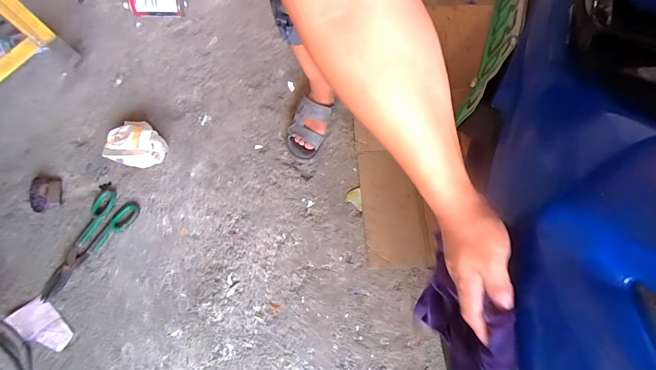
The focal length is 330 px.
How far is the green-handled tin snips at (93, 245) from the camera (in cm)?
84.3
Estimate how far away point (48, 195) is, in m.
0.86
